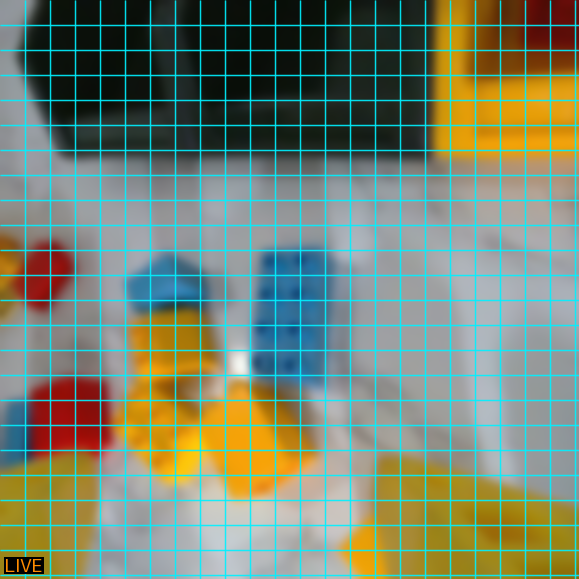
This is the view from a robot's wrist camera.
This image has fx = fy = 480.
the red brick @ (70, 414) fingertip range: 186 mm
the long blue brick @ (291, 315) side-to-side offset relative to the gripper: 25 mm right
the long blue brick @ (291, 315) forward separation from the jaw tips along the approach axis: 124 mm
